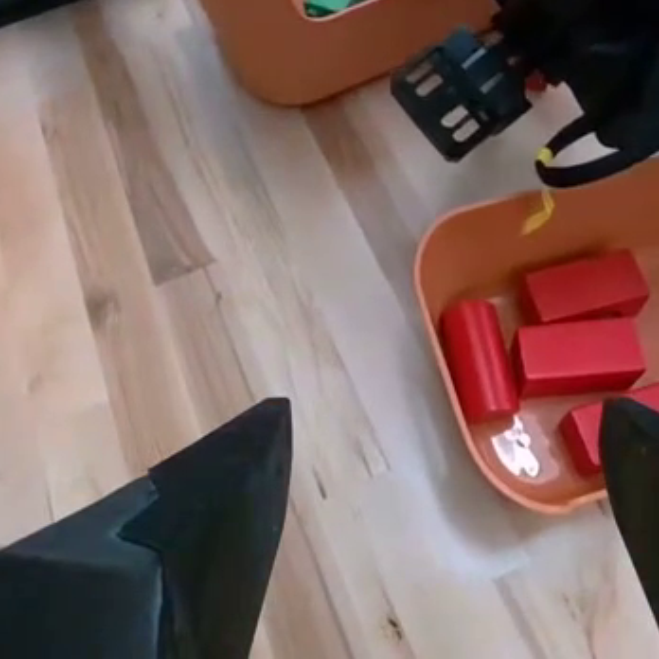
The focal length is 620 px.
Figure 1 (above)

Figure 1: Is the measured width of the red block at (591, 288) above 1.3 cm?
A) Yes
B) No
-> A
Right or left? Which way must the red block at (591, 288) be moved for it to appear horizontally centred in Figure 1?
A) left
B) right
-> A
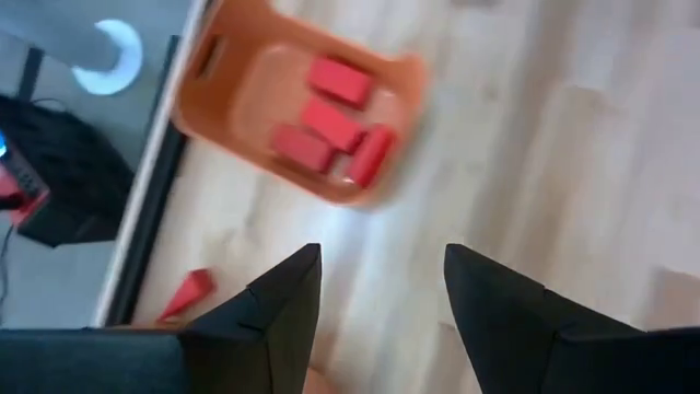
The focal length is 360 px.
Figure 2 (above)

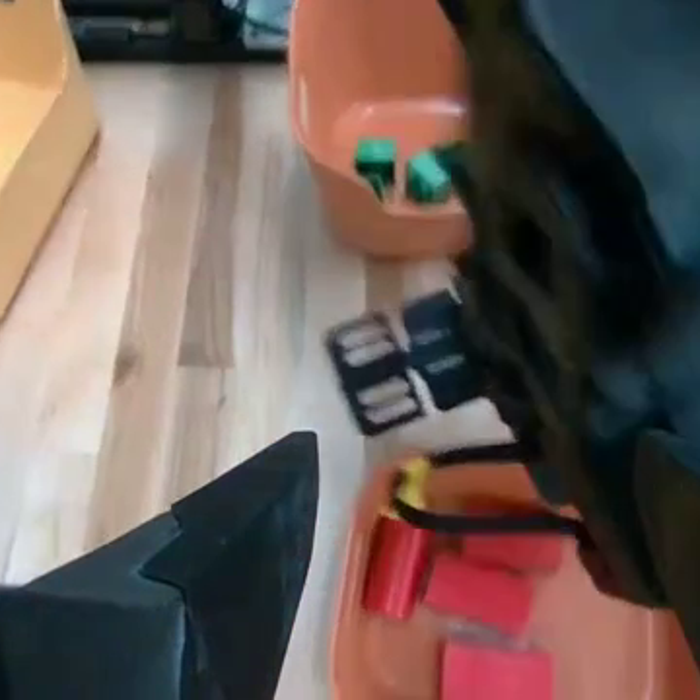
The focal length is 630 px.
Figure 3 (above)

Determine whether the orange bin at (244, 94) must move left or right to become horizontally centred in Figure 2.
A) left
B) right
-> B
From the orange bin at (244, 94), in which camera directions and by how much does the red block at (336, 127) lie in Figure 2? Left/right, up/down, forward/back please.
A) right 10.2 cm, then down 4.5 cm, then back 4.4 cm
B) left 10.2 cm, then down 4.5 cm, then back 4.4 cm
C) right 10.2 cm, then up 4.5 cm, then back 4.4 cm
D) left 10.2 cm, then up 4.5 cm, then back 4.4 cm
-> A
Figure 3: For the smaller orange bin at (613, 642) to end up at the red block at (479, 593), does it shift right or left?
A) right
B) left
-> B
